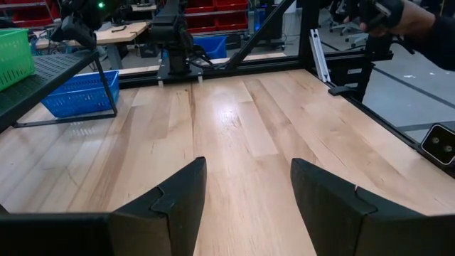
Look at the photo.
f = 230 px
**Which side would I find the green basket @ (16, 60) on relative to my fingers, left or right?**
left

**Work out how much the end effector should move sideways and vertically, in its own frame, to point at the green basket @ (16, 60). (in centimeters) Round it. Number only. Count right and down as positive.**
[-29, -4]

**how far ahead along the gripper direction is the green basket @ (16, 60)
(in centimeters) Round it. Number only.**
21

